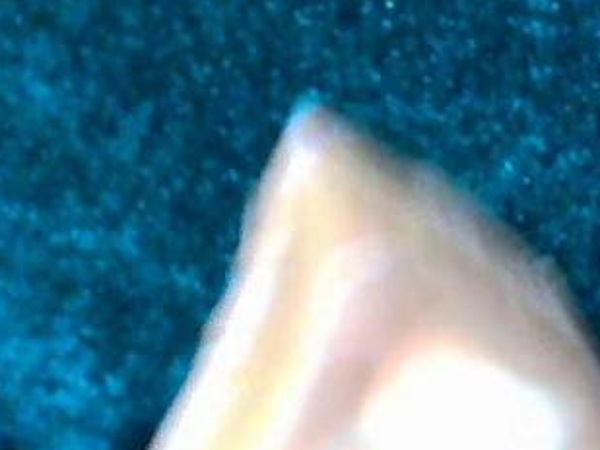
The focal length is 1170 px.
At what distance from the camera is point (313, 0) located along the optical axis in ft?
0.44

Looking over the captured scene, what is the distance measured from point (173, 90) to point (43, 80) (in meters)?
0.01

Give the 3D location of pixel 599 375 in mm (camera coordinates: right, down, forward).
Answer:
(37, 19, 142)

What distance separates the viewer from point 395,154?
14.0 centimetres

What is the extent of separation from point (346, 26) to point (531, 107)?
2.4cm

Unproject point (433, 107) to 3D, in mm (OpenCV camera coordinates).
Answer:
(16, -14, 139)

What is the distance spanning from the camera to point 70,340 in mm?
144

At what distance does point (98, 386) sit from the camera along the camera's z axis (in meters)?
0.14

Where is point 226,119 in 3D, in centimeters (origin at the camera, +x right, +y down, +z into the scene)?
(-0.9, -1.2, 13.8)

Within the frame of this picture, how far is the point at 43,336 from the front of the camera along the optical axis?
0.471ft

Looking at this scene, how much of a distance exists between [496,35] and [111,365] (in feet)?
0.20

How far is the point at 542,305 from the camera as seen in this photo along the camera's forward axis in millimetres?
142

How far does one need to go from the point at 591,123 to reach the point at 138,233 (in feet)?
0.18

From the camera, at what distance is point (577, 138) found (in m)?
0.14

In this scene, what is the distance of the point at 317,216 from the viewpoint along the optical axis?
0.451 ft

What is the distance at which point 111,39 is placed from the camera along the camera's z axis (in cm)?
13.5

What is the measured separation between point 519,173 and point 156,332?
0.159ft
